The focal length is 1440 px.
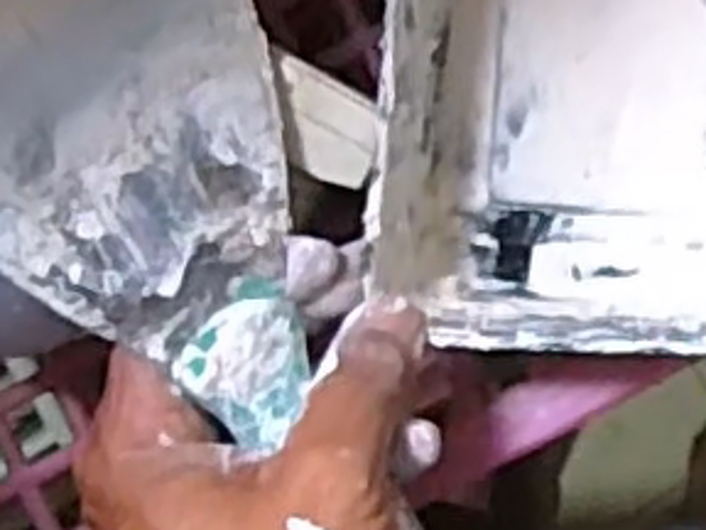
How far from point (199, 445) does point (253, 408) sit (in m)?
0.017

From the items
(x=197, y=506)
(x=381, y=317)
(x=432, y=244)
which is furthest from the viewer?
(x=432, y=244)

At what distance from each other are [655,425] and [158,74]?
3.241ft

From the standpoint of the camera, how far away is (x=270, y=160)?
0.349 m

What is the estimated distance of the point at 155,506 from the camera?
0.317 meters

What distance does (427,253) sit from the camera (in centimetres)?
38.9

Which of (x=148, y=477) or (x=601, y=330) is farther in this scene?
(x=601, y=330)

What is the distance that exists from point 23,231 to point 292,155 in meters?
0.068

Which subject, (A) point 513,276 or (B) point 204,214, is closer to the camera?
(B) point 204,214

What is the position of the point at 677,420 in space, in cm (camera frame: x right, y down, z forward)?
(28.5, 13.7, 126.0)

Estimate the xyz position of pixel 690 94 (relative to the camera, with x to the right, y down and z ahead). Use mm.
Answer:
(92, -46, 386)

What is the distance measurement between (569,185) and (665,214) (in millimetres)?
27

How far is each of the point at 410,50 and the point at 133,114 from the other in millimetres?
77

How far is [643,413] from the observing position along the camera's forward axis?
49.72 inches

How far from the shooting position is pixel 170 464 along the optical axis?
1.054ft

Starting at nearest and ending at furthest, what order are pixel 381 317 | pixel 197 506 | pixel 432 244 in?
pixel 197 506 < pixel 381 317 < pixel 432 244

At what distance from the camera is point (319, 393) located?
13.12 inches

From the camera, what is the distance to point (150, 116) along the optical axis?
0.339 meters

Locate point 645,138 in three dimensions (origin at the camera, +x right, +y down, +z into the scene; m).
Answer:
(0.080, -0.034, 0.388)

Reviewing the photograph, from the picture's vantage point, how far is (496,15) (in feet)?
1.285

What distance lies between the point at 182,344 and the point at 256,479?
0.038 m

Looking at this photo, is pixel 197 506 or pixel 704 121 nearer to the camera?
pixel 197 506

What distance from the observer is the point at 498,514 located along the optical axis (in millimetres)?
1262
